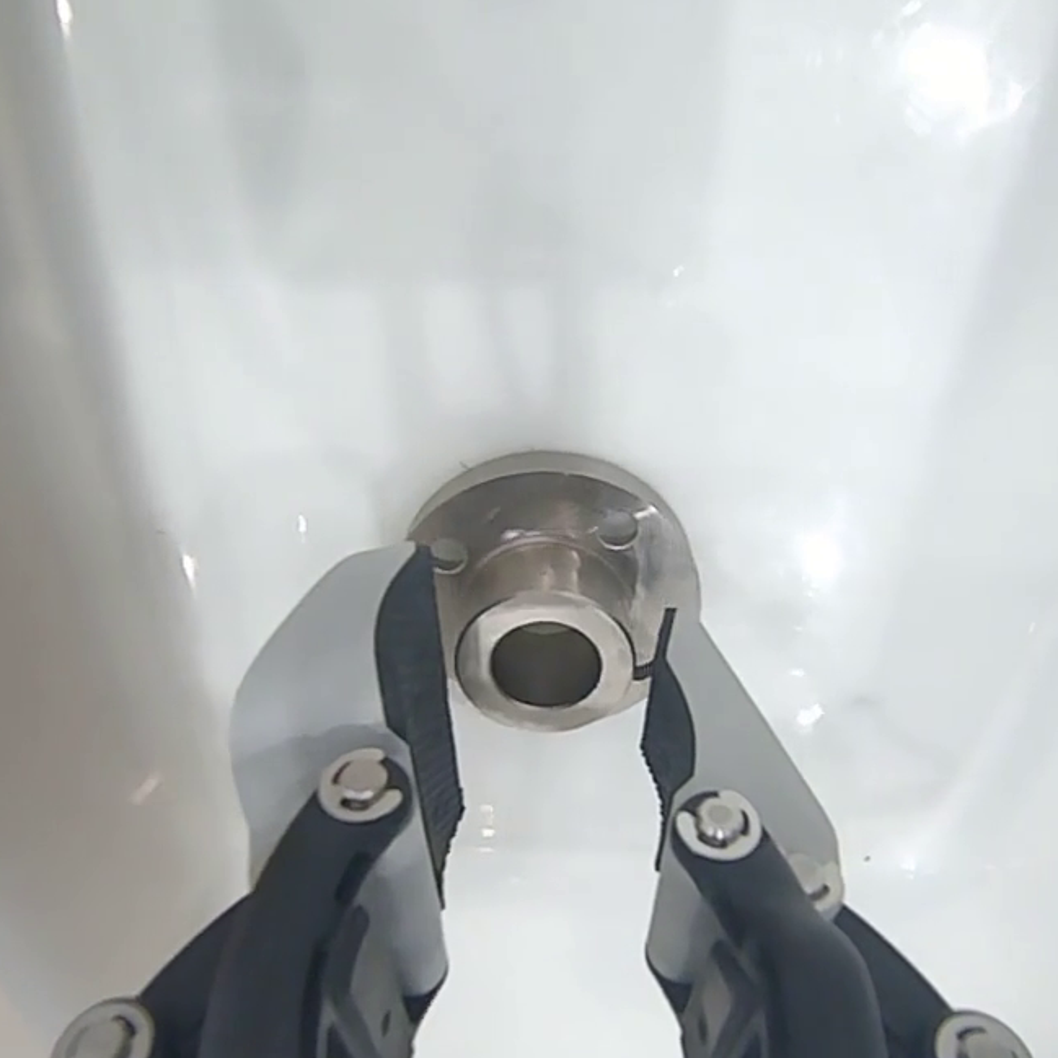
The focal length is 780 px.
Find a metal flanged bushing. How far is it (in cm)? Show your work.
Position in the image: (540, 654)
Edges: (525, 455), (600, 717)
Apparent size = sqrt((600 - 525)^2 + (717 - 455)^2) = 273 px
Actual size: about 4.6 cm
Distance from the camera = focal length * actual size / apparent size = 780 * 4.6 / 273 = 13.1 cm
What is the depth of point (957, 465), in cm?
13.4
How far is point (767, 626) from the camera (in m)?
0.153
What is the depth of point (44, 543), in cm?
12.4
